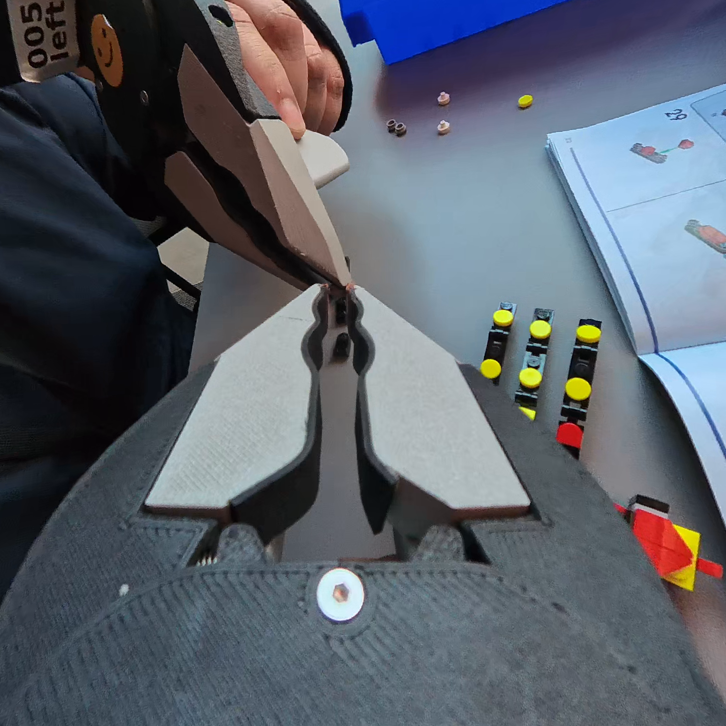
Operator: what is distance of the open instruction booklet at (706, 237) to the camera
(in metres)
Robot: It's about 0.165 m away.
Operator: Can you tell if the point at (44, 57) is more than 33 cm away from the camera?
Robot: no
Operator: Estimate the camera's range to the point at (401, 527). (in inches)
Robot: Its depth is about 3.0 in.
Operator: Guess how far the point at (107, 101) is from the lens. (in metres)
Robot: Looks like 0.163 m.
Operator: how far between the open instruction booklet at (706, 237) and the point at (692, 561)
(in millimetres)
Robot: That's roughly 124 mm.
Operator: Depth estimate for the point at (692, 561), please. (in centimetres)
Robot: About 12.6 cm.
